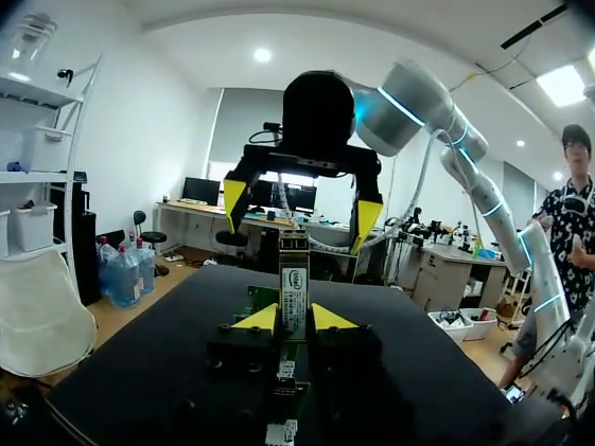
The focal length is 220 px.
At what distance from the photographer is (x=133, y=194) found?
6.520 feet

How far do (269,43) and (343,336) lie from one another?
247.6cm

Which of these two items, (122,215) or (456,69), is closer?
(456,69)

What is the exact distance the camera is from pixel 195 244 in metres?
3.194

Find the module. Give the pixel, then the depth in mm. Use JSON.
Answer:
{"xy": [294, 272], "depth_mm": 118}

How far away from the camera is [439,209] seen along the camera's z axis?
2.851 meters

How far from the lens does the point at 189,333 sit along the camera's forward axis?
1.097 ft

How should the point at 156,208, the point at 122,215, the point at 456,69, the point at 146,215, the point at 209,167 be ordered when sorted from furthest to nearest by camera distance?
the point at 209,167
the point at 156,208
the point at 146,215
the point at 122,215
the point at 456,69

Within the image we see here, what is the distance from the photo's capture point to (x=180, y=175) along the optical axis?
290.8 centimetres

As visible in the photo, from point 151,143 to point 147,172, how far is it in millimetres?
346

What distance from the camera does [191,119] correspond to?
279.5cm

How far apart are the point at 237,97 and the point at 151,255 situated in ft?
8.614

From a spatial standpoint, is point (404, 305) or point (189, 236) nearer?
point (404, 305)

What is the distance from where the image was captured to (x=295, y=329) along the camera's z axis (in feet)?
0.369

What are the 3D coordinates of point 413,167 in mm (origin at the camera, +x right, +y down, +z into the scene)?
(1696, -804, 2891)

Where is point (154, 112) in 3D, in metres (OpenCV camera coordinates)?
(-1.665, -1.289, 1.977)

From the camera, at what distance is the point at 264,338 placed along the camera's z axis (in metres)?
0.084

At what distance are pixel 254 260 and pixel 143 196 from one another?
1.617m
